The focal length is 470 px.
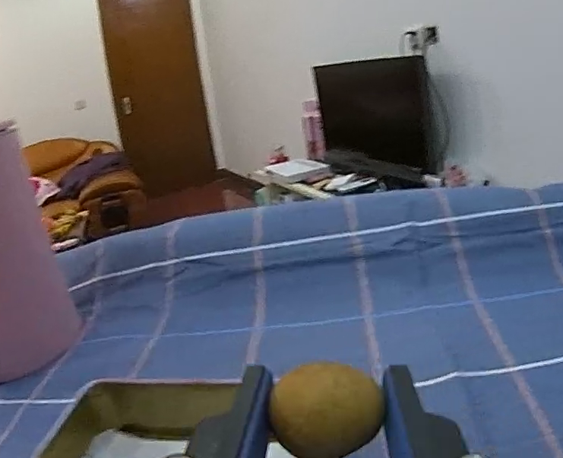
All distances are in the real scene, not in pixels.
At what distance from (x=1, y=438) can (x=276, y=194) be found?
2228 millimetres

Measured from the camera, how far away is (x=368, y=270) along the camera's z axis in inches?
15.68

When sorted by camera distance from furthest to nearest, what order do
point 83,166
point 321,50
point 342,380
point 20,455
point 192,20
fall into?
point 192,20
point 83,166
point 321,50
point 20,455
point 342,380

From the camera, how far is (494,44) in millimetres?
1327

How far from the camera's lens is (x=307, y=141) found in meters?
2.496

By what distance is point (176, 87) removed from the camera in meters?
4.252

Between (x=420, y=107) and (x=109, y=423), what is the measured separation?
154.7 centimetres

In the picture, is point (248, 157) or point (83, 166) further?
point (248, 157)

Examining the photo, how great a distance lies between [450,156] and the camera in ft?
5.540

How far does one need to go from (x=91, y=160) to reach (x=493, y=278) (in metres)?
3.535

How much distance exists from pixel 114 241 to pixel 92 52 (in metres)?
4.041

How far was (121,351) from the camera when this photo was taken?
1.211 feet

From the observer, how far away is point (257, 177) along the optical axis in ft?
8.351

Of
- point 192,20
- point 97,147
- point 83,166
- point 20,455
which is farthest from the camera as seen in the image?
point 192,20

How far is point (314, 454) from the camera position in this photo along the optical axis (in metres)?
0.098

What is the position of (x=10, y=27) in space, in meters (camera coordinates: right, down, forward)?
(-2.484, -1.849, 3.407)

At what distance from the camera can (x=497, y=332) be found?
0.997 ft

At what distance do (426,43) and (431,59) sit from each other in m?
0.067

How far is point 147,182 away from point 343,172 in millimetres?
2685

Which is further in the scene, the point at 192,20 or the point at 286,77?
the point at 192,20

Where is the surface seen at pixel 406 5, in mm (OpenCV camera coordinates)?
(478, -901, 1659)

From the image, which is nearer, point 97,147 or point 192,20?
point 97,147

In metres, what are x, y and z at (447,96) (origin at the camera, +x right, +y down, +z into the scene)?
(0.613, -0.507, 1.617)
